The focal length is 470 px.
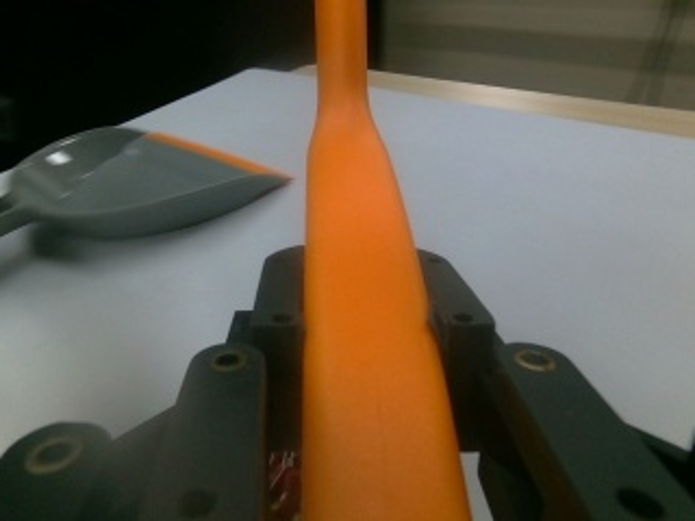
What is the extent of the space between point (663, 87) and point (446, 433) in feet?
4.77

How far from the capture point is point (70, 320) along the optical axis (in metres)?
0.23

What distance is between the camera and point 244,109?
456mm

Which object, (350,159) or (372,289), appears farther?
(350,159)

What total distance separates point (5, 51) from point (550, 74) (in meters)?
1.29

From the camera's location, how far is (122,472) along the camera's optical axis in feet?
0.19

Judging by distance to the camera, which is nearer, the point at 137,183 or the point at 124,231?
the point at 124,231

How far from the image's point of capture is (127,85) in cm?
76.3

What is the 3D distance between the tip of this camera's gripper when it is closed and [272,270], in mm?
21

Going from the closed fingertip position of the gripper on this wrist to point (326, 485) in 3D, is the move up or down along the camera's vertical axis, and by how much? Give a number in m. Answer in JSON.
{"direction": "down", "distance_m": 0.022}

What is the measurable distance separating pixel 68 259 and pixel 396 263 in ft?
0.85

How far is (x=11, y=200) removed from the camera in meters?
0.27

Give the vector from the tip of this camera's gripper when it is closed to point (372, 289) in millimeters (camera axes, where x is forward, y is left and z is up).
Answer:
(-26, -5, 3)

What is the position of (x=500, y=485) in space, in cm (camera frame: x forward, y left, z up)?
(6.9, -2.2, -3.2)

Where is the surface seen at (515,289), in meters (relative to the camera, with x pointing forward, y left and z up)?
(0.223, -0.077, -0.013)

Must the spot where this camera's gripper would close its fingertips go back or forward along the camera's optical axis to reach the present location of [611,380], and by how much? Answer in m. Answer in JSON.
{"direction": "forward", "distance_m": 0.068}

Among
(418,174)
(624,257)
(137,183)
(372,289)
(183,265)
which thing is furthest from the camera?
(137,183)

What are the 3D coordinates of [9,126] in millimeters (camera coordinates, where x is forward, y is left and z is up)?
(246, 188, 75)

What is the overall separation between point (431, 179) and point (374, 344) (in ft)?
0.81

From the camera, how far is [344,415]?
0.07m

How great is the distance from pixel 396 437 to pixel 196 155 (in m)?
0.34

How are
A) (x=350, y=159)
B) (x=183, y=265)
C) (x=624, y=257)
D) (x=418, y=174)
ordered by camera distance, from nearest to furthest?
1. (x=350, y=159)
2. (x=624, y=257)
3. (x=183, y=265)
4. (x=418, y=174)

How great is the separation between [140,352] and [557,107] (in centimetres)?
39.9

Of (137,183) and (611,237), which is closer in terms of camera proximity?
(611,237)

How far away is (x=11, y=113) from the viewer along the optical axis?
0.802ft

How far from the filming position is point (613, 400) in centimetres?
17.4

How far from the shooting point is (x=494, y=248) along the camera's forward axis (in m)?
0.25
